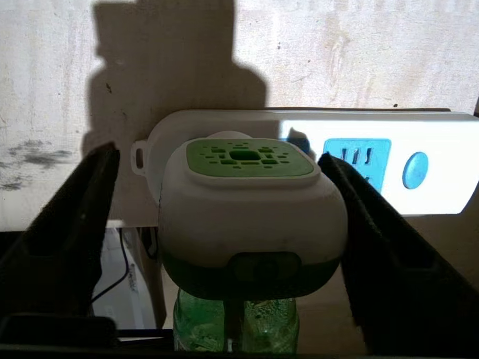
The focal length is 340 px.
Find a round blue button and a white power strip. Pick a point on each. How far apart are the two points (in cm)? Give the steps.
Round blue button: pixel (415, 169), depth ≈ 16.8 cm
White power strip: pixel (446, 135), depth ≈ 16.4 cm
Gap across the image ≈ 2.1 cm
Depth gap = 16.8 − 16.4 = 0.4 cm
Straight-line distance = √(gap across the image² + depth gap²) = √(2.1² + 0.4²) = 2.1 cm
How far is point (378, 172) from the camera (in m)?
0.168
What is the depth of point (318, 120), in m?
0.162
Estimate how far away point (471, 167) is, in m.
0.169
